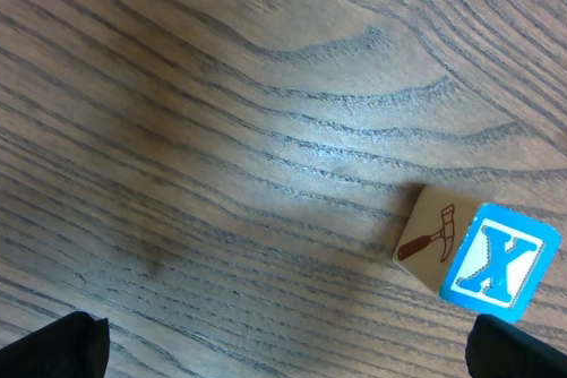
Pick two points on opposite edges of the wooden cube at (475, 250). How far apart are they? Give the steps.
Real size ≈ 3.0 cm
Edge pixels: (454, 302), (494, 205)
Size in the image = √((494 − 454)² + (302 − 205)²) = 105 px
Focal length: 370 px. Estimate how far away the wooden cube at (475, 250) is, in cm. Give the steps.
Depth = focal length × real size ÷ size in the image = 370 × 3.0 ÷ 105 = 10.6 cm
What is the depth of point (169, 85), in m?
0.114
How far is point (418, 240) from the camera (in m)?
0.123
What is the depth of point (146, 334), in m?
0.130
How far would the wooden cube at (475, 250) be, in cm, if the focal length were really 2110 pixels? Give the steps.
Depth = focal length × real size ÷ size in the image = 2110 × 3.0 ÷ 105 = 60.3 cm
